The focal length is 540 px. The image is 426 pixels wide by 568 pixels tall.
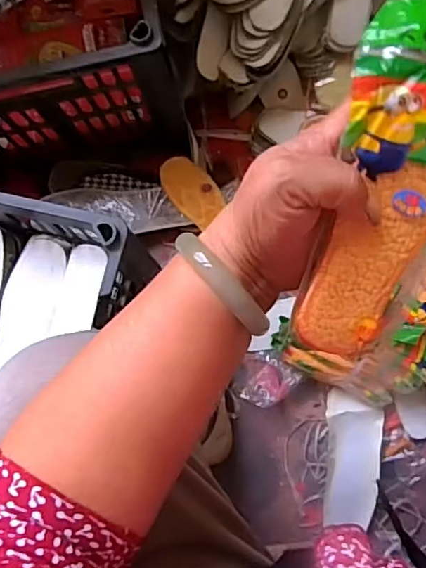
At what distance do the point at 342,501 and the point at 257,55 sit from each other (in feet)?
2.09

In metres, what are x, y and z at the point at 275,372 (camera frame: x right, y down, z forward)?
(0.092, 0.132, 0.786)

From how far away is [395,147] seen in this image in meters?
0.27

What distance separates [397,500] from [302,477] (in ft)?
0.45

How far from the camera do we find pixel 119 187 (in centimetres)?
85.2

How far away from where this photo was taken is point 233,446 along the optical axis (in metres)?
0.80

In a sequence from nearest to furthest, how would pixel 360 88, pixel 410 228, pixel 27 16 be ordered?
pixel 360 88
pixel 410 228
pixel 27 16

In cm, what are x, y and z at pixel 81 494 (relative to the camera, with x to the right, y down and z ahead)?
(-6.9, 11.1, 27.8)

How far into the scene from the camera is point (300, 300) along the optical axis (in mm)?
309

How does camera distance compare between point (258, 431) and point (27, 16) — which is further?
point (27, 16)

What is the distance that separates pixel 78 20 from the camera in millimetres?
875

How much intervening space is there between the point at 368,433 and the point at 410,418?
0.07m

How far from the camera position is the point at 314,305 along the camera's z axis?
308 millimetres

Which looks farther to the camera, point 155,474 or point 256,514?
point 256,514

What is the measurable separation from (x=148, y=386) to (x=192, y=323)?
1.60 inches

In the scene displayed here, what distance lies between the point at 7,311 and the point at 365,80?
541 mm

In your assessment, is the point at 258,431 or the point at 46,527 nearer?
the point at 46,527

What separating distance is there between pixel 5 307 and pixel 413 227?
1.743 feet

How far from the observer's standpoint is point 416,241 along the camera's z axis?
0.29 metres

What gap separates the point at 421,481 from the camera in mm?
750

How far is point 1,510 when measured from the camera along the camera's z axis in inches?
10.73

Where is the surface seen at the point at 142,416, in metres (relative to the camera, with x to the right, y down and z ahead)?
(-0.037, 0.071, 0.283)

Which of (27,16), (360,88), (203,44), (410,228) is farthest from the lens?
(27,16)
